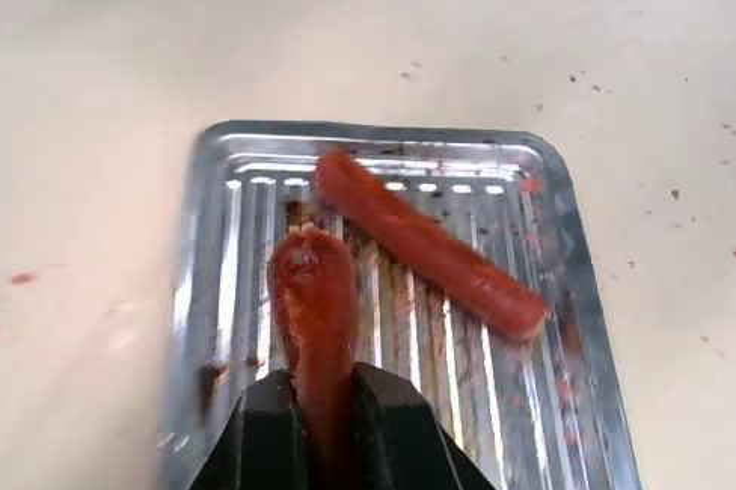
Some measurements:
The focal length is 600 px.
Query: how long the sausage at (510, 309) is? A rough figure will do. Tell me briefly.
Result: 4 in, roughly.
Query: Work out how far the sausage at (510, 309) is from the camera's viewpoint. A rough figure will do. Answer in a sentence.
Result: The camera is 7 in from the sausage at (510, 309).
